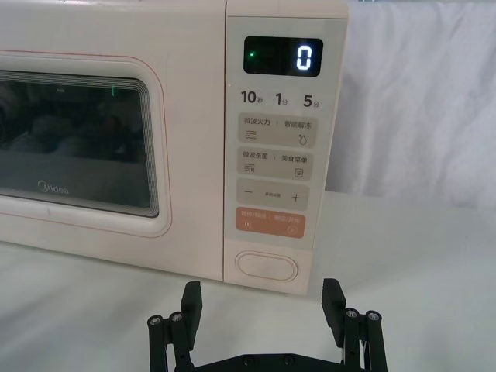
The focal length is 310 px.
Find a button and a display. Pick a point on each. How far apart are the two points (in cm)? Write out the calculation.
Button: pixel (268, 266), depth ≈ 28.1 cm
Display: pixel (283, 56), depth ≈ 20.8 cm
Difference across the image ≈ 16.2 cm
Depth difference = 28.1 - 20.8 = 7.3 cm
Total distance = sqrt(difference across the image^2 + depth difference^2) = sqrt(16.2^2 + 7.3^2) = 17.8 cm
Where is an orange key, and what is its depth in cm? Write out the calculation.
Location: (270, 223)
Edge pixels: (235, 218), (304, 227)
Span in pixels = sqrt((304 - 235)^2 + (227 - 218)^2) = 70 px
Real span ≈ 6.0 cm
Depth = focal length * real span / span in pixels = 310 * 6.0 / 70 = 26.6 cm
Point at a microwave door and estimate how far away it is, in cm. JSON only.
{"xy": [77, 140], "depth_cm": 27.5}
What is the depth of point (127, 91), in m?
0.24
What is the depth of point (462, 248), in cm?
40.0
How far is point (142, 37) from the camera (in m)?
0.22
